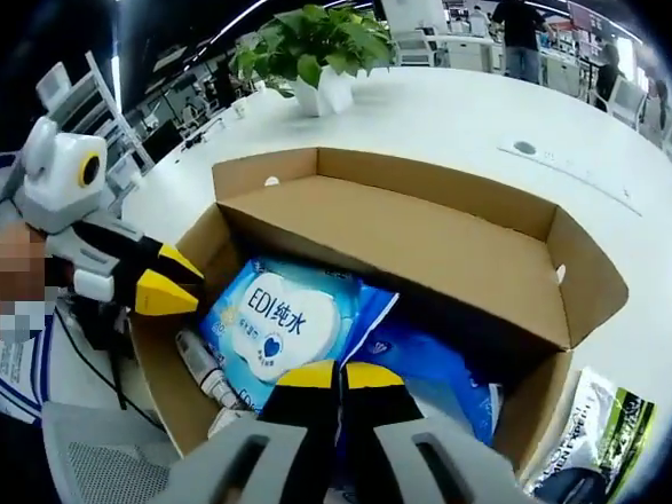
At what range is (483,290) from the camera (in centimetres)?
10.2

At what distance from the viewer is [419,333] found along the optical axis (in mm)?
124

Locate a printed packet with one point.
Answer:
(593, 441)

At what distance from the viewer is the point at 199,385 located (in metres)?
0.165

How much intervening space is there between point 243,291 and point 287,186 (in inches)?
5.36

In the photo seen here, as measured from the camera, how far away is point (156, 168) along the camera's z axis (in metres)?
1.032

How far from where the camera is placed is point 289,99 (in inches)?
32.45

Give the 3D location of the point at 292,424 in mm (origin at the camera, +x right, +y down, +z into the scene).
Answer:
(-14, 54, 61)

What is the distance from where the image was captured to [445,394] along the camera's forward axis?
100 mm

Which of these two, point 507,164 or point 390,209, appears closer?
point 390,209

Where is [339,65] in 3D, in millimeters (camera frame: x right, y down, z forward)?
(6, -376, 381)

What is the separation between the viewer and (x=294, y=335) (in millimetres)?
137

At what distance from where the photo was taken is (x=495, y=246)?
0.148 m

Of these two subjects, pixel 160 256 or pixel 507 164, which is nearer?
pixel 160 256

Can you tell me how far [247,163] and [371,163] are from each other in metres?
0.139

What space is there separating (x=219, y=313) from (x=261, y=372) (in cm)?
8.1

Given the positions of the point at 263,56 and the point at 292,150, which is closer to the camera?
the point at 292,150

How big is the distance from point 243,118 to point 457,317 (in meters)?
1.068
